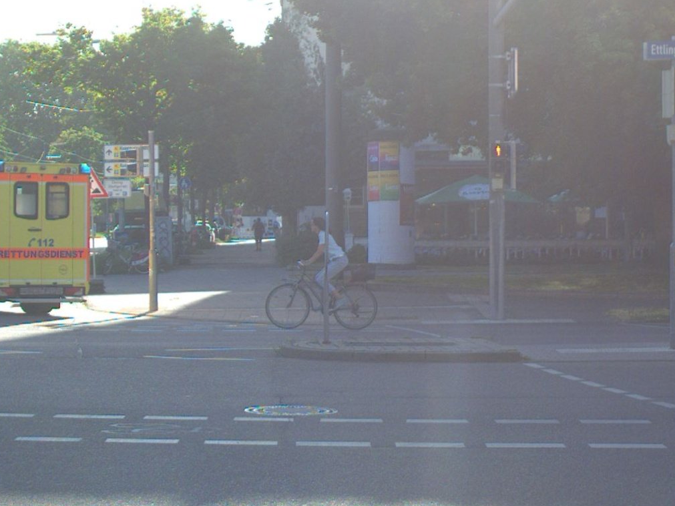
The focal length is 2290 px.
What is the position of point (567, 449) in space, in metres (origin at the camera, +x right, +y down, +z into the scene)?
(1.64, 1.39, 16.33)

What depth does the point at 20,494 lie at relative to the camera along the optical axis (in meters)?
13.4

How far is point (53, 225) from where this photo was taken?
4117 cm

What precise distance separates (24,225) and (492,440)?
81.8ft

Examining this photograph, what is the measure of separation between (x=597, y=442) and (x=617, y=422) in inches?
63.8

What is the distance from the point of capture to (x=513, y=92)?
134ft

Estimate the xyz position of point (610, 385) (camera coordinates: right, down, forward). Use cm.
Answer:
(257, 124, 2160)

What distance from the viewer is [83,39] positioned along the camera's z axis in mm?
78769

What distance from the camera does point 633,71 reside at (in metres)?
44.2

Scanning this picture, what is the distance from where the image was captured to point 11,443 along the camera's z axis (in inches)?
636

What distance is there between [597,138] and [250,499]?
34591mm

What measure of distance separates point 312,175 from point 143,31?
9.72 metres

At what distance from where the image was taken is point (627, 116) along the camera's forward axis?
44.7 m

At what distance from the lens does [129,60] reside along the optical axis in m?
76.5

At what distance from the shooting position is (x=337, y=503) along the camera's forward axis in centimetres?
1292

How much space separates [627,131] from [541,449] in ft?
105

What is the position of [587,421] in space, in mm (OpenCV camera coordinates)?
(2005, 1340, 18351)

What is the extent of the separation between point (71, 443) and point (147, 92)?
60.9m
